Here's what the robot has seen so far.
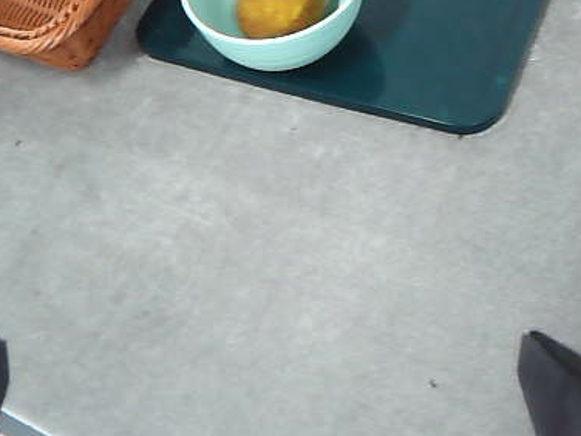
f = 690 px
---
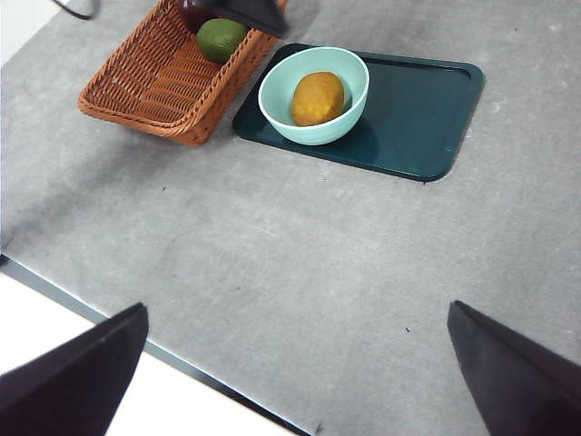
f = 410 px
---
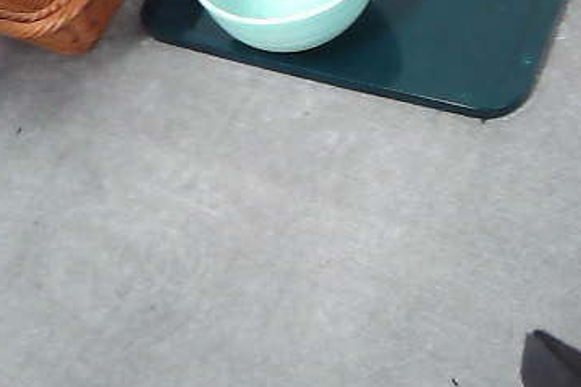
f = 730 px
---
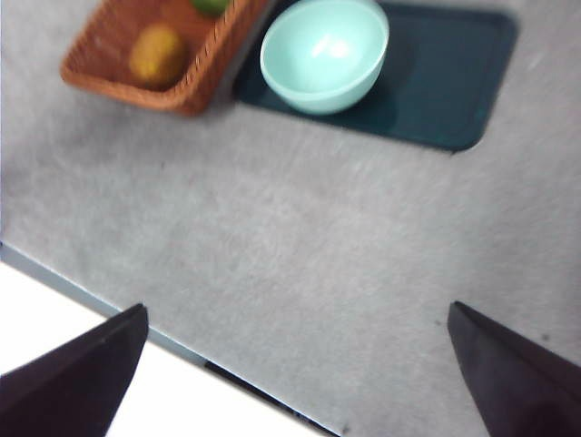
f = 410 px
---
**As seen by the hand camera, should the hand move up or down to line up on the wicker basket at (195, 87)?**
Up

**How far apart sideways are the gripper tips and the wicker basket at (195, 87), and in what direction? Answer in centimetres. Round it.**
10 centimeters to the left

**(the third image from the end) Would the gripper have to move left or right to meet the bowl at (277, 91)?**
Left

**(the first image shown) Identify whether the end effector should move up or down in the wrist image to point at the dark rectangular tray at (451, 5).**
Up

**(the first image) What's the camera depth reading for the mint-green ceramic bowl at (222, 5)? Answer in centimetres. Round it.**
48 centimeters

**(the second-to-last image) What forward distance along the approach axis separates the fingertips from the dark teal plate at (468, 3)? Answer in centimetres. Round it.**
36 centimeters

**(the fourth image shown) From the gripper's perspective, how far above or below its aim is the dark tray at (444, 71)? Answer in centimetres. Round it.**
6 centimeters up

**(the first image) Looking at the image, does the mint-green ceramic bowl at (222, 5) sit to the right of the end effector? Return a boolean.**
False

